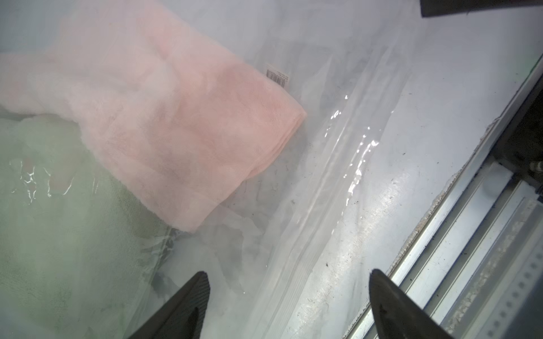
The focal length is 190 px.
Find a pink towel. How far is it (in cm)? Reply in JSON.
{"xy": [110, 79], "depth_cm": 20.5}
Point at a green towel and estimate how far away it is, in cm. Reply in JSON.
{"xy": [82, 238], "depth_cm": 20.2}
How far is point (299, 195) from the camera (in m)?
0.20
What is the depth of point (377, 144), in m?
0.20
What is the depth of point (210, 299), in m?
0.20
